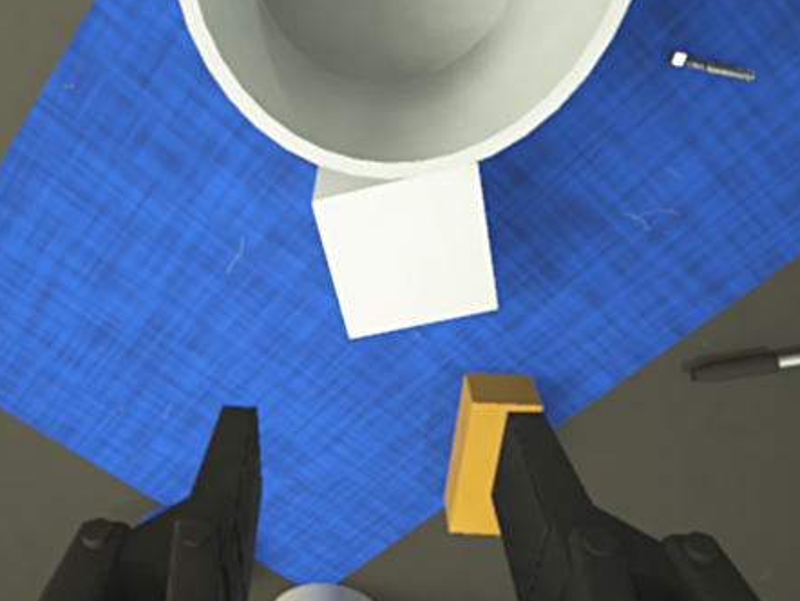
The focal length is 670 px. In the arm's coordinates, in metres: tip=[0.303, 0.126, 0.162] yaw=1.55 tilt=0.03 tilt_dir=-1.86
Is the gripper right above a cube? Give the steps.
Cube: at (404, 247)
Going straight down, the gripper lands at: (372, 289)
Error right in the picture ~ 0.009 m
Error up in the picture ~ 0.013 m
Picture right, in the arm's axes = (cos(yaw), sin(yaw)) = (cos(1.55), sin(1.55)) = (0.021, 1.000)
Picture up, in the arm's axes = (-sin(yaw), cos(yaw)) = (-1.000, 0.021)
Move = error right * picture right + error up * picture up = 0.009 * (0.021, 1.000) + 0.013 * (-1.000, 0.021) = (-0.013, 0.009) m
New position = tip + move = (0.303, 0.126) + (-0.013, 0.009) = (0.290, 0.135) m
Length of the move = sqrt((-0.013)**2 + 0.009**2) = 0.016 m
Lined up (within 0.02 m)? 0.016 < 0.02, so yes
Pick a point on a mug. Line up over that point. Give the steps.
Mug: at (422, 26)
Going straight down, the gripper lands at: (372, 289)
Error right in the picture ~ 0.012 m
Error up in the picture ~ 0.065 m
Picture right, in the arm's axes = (cos(yaw), sin(yaw)) = (cos(1.55), sin(1.55)) = (0.021, 1.000)
Picture up, in the arm's axes = (-sin(yaw), cos(yaw)) = (-1.000, 0.021)
Move = error right * picture right + error up * picture up = 0.012 * (0.021, 1.000) + 0.065 * (-1.000, 0.021) = (-0.065, 0.013) m
New position = tip + move = (0.303, 0.126) + (-0.065, 0.013) = (0.238, 0.139) m
Length of the move = sqrt((-0.065)**2 + 0.013**2) = 0.066 m
Lined up to begin with (within 0.02 m)? 0.066 >= 0.02, so no
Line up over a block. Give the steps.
Block: at (482, 446)
Going straight down, the gripper lands at: (372, 289)
Error right in the picture ~ 0.047 m
Error up in the picture ~ -0.080 m
Picture right, in the arm's axes = (cos(yaw), sin(yaw)) = (cos(1.55), sin(1.55)) = (0.021, 1.000)
Picture up, in the arm's axes = (-sin(yaw), cos(yaw)) = (-1.000, 0.021)
Move = error right * picture right + error up * picture up = 0.047 * (0.021, 1.000) + (-0.080) * (-1.000, 0.021) = (0.081, 0.045) m
New position = tip + move = (0.303, 0.126) + (0.081, 0.045) = (0.384, 0.171) m
Length of the move = sqrt(0.081**2 + 0.045**2) = 0.093 m
Lined up to begin with (within 0.02 m)? 0.093 >= 0.02, so no
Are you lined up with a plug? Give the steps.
Plug: at (752, 366)
Going straight down, the gripper lands at: (372, 289)
Error right in the picture ~ 0.144 m
Error up in the picture ~ -0.048 m
Picture right, in the arm's axes = (cos(yaw), sin(yaw)) = (cos(1.55), sin(1.55)) = (0.021, 1.000)
Picture up, in the arm's axes = (-sin(yaw), cos(yaw)) = (-1.000, 0.021)
Move = error right * picture right + error up * picture up = 0.144 * (0.021, 1.000) + (-0.048) * (-1.000, 0.021) = (0.051, 0.143) m
New position = tip + move = (0.303, 0.126) + (0.051, 0.143) = (0.354, 0.269) m
Length of the move = sqrt(0.051**2 + 0.143**2) = 0.152 m
Lined up (within 0.02 m)? 0.152 >= 0.02, so no
